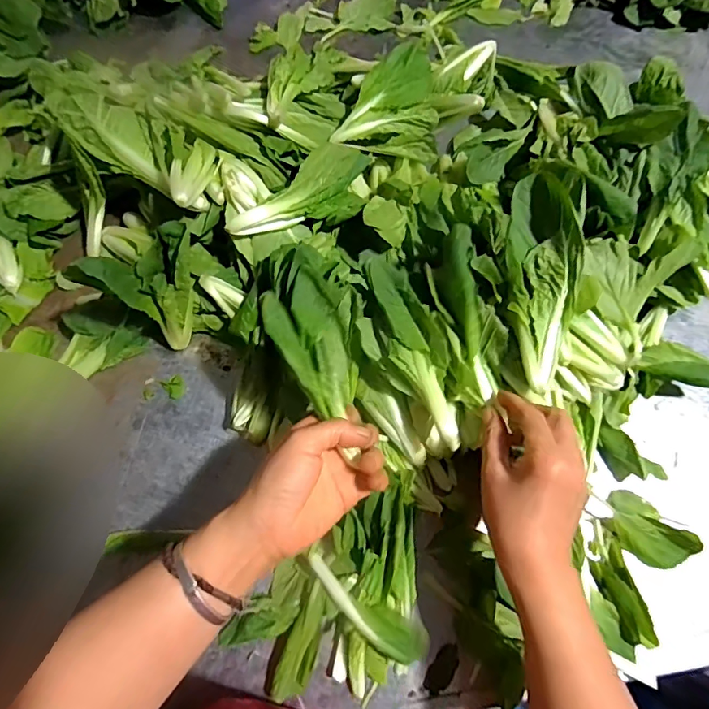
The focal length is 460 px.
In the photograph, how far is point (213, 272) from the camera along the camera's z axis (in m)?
0.46

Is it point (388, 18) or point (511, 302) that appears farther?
point (388, 18)

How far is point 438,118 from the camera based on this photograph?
519 mm

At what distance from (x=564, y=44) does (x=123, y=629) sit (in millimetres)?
830

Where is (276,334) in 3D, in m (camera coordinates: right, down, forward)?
(-0.058, -0.016, 0.335)

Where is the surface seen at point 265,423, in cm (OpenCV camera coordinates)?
(-8.4, 6.3, 43.4)

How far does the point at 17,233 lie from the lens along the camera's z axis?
0.50 m

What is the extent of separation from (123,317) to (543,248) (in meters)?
0.39

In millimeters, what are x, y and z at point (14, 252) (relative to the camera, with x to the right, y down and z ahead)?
(-384, -116, 498)

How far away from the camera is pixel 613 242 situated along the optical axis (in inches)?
16.94

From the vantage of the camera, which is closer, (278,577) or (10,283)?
(278,577)

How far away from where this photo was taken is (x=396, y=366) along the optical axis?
0.40m

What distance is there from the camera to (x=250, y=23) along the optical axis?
2.109ft

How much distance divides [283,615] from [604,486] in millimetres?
311

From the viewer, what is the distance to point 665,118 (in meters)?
0.44

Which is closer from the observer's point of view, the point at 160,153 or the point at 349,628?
the point at 349,628

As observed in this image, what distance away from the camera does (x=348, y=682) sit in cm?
39.3

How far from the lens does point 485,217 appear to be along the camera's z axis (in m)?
0.40

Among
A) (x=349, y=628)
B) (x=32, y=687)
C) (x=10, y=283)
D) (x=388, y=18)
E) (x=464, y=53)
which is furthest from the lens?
(x=388, y=18)

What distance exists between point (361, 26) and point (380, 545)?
68.2 centimetres

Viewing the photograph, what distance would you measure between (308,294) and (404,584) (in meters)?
0.26

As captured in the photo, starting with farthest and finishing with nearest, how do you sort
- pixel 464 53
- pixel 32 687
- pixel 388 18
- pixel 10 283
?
pixel 388 18 → pixel 464 53 → pixel 10 283 → pixel 32 687

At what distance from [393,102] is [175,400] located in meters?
0.41
